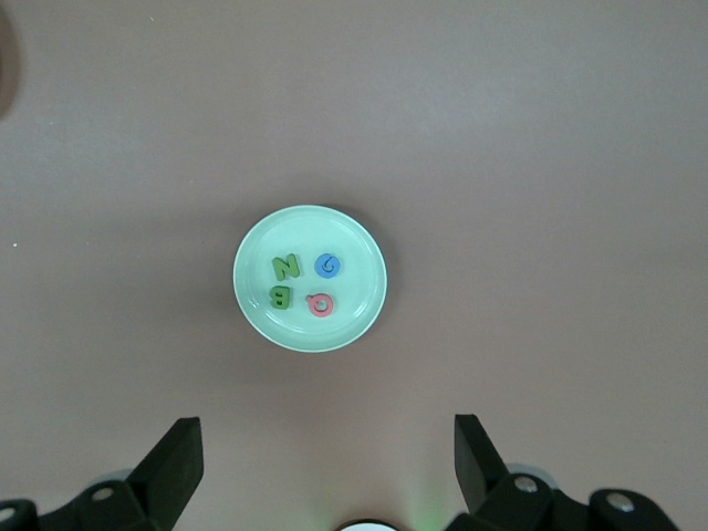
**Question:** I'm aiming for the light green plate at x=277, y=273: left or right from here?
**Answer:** I'd say left.

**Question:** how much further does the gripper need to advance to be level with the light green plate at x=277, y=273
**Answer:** 41.1 centimeters along the approach axis.

